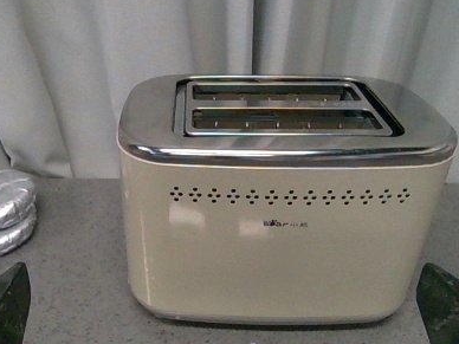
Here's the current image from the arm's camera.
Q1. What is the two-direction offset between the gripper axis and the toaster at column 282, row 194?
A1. 6.6cm right, 11.1cm down.

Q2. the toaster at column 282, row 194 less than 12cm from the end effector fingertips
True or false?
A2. False.

